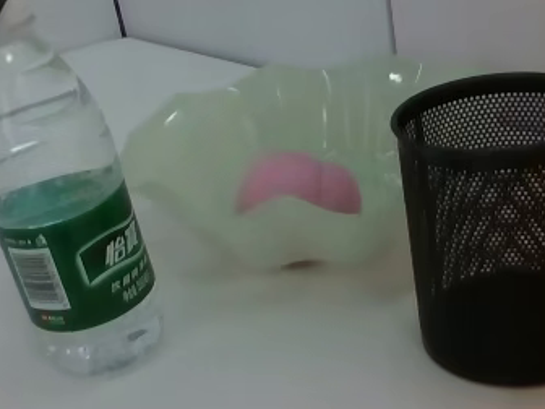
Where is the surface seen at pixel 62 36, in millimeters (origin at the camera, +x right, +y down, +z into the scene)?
(-208, -166, 974)

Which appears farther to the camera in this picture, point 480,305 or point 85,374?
point 85,374

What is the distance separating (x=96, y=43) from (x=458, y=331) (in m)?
0.683

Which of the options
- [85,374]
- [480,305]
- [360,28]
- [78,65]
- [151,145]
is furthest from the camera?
[78,65]

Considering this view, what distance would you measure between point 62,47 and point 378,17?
40.2 cm

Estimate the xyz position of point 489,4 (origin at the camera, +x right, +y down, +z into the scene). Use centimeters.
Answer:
(13.4, -12.4, 60.6)

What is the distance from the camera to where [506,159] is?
0.344 m

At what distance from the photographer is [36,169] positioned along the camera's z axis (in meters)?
0.407

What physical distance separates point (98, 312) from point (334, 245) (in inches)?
4.55

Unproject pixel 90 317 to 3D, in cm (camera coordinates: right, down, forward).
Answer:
(-7.9, 4.9, 43.0)

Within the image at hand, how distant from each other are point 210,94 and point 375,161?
0.112 m

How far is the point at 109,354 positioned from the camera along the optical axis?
1.449 feet

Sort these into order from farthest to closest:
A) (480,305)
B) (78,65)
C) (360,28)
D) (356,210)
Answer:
(78,65) > (360,28) > (356,210) > (480,305)

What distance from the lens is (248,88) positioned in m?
0.619

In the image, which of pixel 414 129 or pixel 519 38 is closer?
pixel 414 129

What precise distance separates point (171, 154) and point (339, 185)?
127 mm

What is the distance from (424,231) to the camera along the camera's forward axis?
383 mm

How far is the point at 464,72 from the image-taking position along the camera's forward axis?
63.9 cm

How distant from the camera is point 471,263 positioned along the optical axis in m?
0.372

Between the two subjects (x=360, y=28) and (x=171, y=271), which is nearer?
(x=171, y=271)

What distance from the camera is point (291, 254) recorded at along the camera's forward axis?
1.591 ft

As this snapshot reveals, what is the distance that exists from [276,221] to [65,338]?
0.108 metres

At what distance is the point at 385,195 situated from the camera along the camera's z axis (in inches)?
21.83
